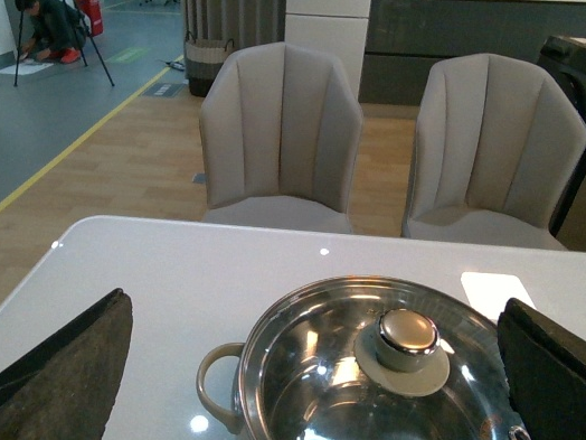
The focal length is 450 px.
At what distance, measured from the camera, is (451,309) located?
42.9 centimetres

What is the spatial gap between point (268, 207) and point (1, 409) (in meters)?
1.36

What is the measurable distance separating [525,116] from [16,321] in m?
1.34

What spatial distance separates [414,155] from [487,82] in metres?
0.29

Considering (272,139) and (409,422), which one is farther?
(272,139)

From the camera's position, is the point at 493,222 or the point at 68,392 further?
the point at 493,222

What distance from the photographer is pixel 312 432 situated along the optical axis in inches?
16.67

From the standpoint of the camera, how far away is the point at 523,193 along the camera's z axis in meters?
1.39

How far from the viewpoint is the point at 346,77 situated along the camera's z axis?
1.29 metres

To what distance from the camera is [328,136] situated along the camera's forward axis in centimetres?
134.7

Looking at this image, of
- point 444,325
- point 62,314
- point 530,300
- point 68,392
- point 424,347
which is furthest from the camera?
point 530,300

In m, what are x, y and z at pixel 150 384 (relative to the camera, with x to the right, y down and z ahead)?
(-0.163, 0.188, 0.503)

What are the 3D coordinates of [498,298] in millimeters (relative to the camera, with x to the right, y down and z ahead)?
(306, 117, 678)

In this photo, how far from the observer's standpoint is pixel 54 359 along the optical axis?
73 millimetres

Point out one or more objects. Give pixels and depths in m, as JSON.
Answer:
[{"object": "lid knob", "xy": [407, 338], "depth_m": 0.311}]

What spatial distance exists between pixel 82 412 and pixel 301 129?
1346 millimetres

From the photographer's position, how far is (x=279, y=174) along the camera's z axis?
1.48 m

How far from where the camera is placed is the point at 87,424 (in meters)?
0.08
